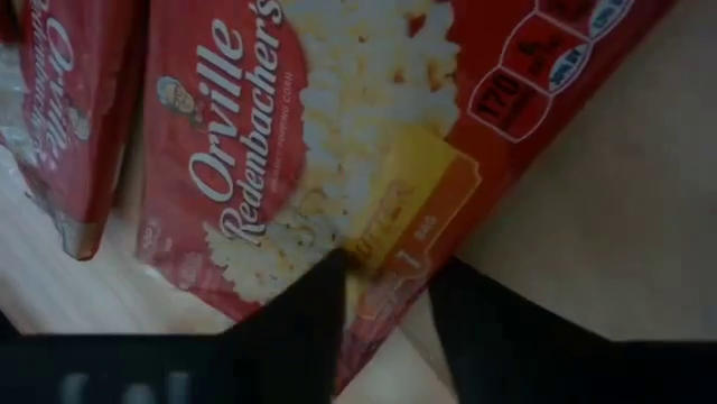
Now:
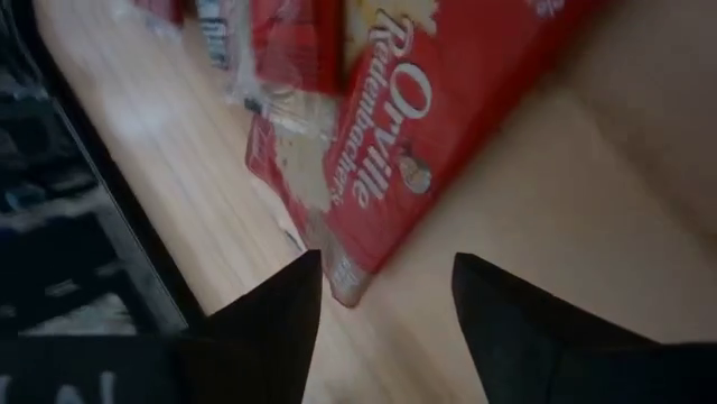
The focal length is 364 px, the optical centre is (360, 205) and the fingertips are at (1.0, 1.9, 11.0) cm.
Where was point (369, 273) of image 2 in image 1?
[79, 221]
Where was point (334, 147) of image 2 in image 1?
[27, 101]
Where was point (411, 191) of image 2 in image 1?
[79, 137]
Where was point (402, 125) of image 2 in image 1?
[64, 78]
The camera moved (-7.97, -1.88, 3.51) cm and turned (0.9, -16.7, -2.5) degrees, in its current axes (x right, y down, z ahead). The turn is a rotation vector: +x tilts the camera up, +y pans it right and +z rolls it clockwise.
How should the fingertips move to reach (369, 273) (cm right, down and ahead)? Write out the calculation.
Same point in image 1: (79, 221)
Lens distortion: small
Without the rotation = (79, 221) rotated by (-0.9, 16.7, 2.5) degrees = (220, 216)
Parallax in x = 220 - 369 = -149 px
Pixels from centre = 220 - 360 = -140 px
Depth = (focal length · move right - pixels from centre · move ahead) / parallax = (364 · (-7.97) - (-140) · 3.51) / (-149) = (-2901.08 - (-491.4)) / (-149) = -2409.68 / (-149) = 16.2 cm
Right of the camera = (x - centre x) · depth / focal length = (369 - 360) · 16.2 / 364 = 0.4 cm
Down from the camera = (y - centre y) · depth / focal length = (273 - 205) · 16.2 / 364 = 3.0 cm
From the fingertips = (right, down, depth) - fingertips = (0.4, 3.0, 16.2) - (1.0, 1.9, 11.0) = (-0.6, 1.1, 5.2) cm
Would closing now pinch that exact spot? no
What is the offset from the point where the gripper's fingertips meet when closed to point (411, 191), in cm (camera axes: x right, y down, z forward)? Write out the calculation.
Same point in image 1: (79, 137)
Lens distortion: small
Without the rotation = (79, 137) rotated by (-0.9, 16.7, 2.5) degrees = (223, 145)
Parallax in x = 223 - 411 = -188 px
Pixels from centre = 223 - 360 = -137 px
Depth = (focal length · move right - pixels from centre · move ahead) / parallax = (364 · (-7.97) - (-137) · 3.51) / (-188) = (-2901.08 - (-480.87)) / (-188) = -2420.21 / (-188) = 12.9 cm
Right of the camera = (x - centre x) · depth / focal length = (411 - 360) · 12.9 / 364 = 1.8 cm
Down from the camera = (y - centre y) · depth / focal length = (191 - 205) · 12.9 / 364 = -0.5 cm
From the fingertips = (right, down, depth) - fingertips = (1.8, -0.5, 12.9) - (1.0, 1.9, 11.0) = (0.8, -2.4, 1.9) cm
Would closing now pinch that exact spot? no
